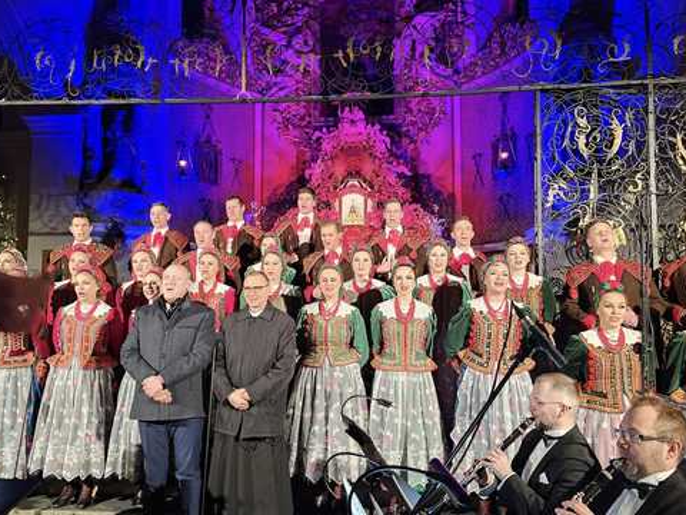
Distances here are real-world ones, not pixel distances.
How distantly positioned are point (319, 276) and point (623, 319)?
2222mm

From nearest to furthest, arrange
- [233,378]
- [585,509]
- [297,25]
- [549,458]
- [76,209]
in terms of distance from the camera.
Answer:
[585,509], [549,458], [233,378], [297,25], [76,209]

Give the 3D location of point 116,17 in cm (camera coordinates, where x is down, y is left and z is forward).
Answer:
(-412, 390, 1443)

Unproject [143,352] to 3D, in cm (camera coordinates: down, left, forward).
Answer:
(62, 131, 549)

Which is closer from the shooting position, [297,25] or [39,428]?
[39,428]

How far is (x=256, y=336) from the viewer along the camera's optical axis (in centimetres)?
550

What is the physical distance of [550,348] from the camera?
347 cm

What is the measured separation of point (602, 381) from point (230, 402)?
2549mm

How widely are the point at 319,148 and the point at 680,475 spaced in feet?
44.6

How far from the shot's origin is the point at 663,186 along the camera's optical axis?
7.81 meters

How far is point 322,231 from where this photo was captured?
7.60 meters

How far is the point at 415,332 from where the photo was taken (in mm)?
6068

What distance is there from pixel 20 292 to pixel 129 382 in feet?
14.8

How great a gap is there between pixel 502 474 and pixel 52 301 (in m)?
4.97

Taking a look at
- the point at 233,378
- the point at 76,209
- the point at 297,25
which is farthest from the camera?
the point at 76,209

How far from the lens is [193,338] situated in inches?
214

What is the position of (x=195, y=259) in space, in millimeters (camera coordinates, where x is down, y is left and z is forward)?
(19, 1306, 7410)

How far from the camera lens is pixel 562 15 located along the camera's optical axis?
12.7 metres

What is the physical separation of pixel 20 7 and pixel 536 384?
1238 centimetres

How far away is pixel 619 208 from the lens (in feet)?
23.4

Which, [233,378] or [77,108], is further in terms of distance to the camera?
[77,108]

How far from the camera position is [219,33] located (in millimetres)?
15453

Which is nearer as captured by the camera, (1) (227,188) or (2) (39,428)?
(2) (39,428)
